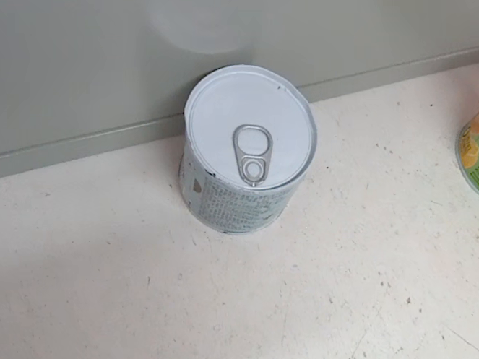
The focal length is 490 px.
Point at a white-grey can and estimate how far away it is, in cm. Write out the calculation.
Location: (248, 117)
Edges: (184, 144), (313, 155)
Span in pixels = sqrt((313 - 184)^2 + (155 - 144)^2) = 129 px
Real span ≈ 7.0 cm
Depth = focal length * real span / span in pixels = 490 * 7.0 / 129 = 26.6 cm
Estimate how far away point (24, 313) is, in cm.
26.1
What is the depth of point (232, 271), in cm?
29.8
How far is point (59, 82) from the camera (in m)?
0.239
